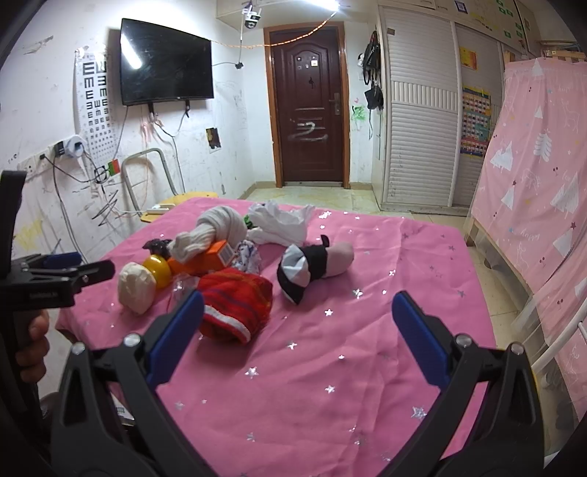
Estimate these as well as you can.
In the real scene, the surface at (x=305, y=68) and the surface at (x=166, y=225) are separated by 2.5 metres, point to point.
In the real scene, the surface at (x=336, y=300) and the surface at (x=478, y=218) are separated by 1.7 metres, point to point.
In the real scene, the surface at (x=443, y=136) and the surface at (x=448, y=209) are separated by 0.7 metres, point to point.
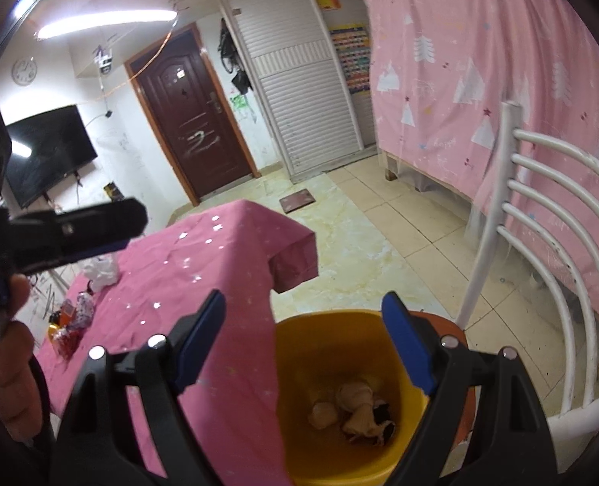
In the real scene, the surface at (x=406, y=232) and the surface at (x=425, y=278) are separated by 0.3 metres, point to point.
In the real scene, the surface at (x=377, y=201) and the surface at (x=217, y=390) are separated by 1.6 metres, point to point.
In the real scene, the surface at (x=313, y=180) and the surface at (x=452, y=223) are separated by 1.3 metres, point to point.
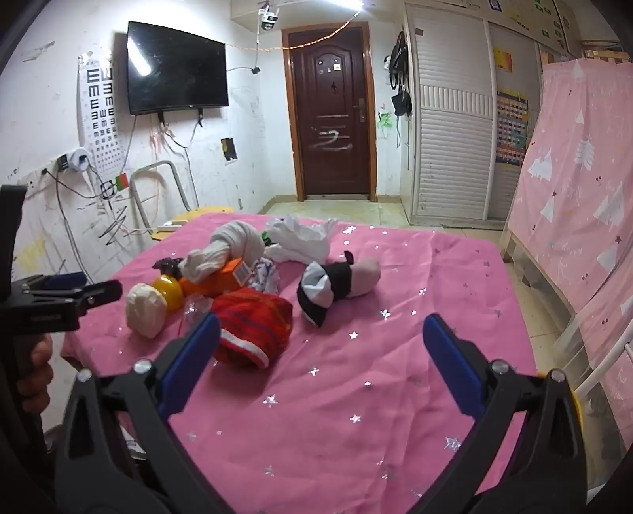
In the real scene, the surface at (x=218, y=61) and the surface at (x=446, y=176) are separated by 2.0 metres, point to point.
In the real scene, the surface at (x=281, y=403) and the surface at (x=180, y=233) are separated by 0.4 metres, point to point.
In the real scene, the surface at (x=146, y=243) and the surface at (x=497, y=142) are separated by 2.7 metres, point to point.
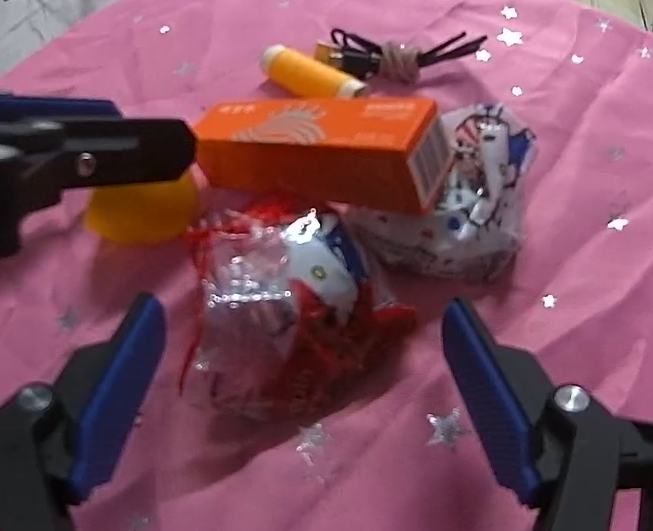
In the real scene, the surface at (x=262, y=413) and the surface at (x=627, y=428) are separated by 0.1 metres, point to point.
In the real scene, the surface at (x=113, y=251) and the surface at (x=497, y=69) are separated by 0.2 metres, point to point.
